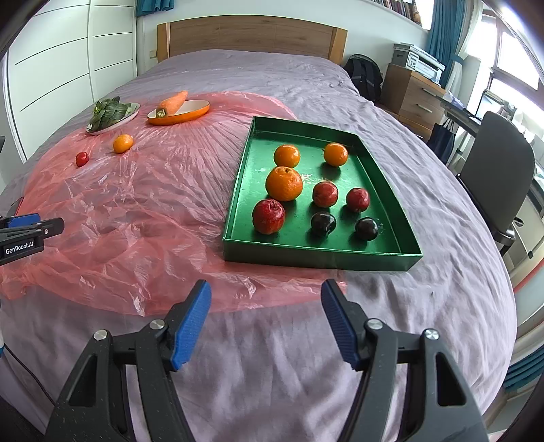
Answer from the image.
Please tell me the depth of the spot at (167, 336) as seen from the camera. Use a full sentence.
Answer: In this image, the depth of the spot at (167, 336) is roughly 0.069 m.
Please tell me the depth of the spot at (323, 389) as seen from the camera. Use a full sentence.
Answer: In this image, the depth of the spot at (323, 389) is roughly 0.121 m.
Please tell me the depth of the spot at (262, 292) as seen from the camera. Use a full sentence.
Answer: In this image, the depth of the spot at (262, 292) is roughly 0.155 m.
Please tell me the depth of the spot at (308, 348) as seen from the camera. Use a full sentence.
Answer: In this image, the depth of the spot at (308, 348) is roughly 0.146 m.
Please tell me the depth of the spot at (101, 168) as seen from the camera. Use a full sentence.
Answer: In this image, the depth of the spot at (101, 168) is roughly 0.287 m.
